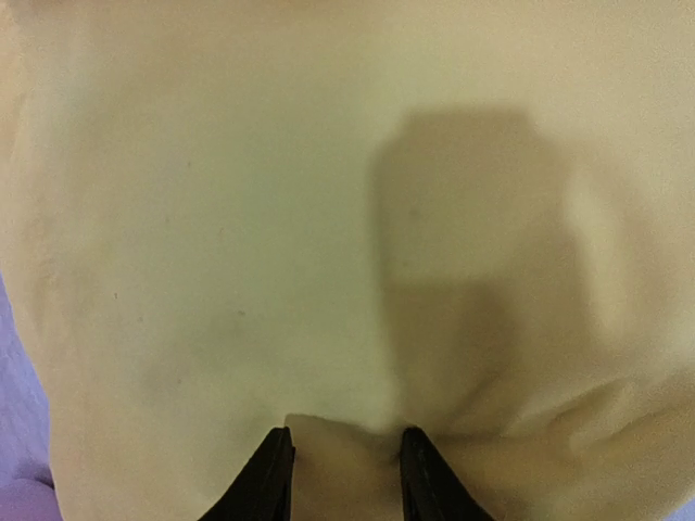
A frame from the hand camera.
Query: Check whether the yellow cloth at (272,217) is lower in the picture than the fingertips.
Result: no
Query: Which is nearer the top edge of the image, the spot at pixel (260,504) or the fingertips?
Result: the fingertips
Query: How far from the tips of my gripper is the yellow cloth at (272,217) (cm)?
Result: 6.5
